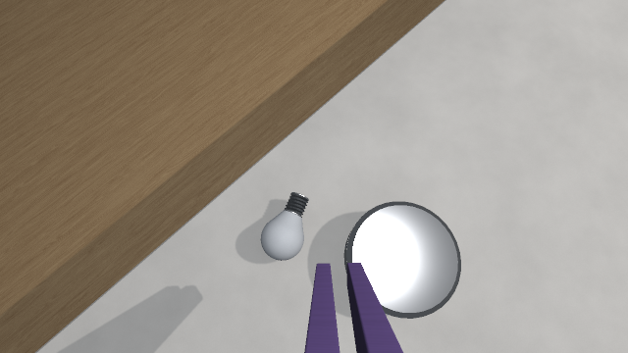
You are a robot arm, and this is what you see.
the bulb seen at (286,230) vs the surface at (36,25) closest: The bulb seen at (286,230)
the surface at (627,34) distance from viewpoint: 32.1 centimeters
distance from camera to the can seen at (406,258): 22.5 centimeters
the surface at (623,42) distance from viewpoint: 31.8 centimeters
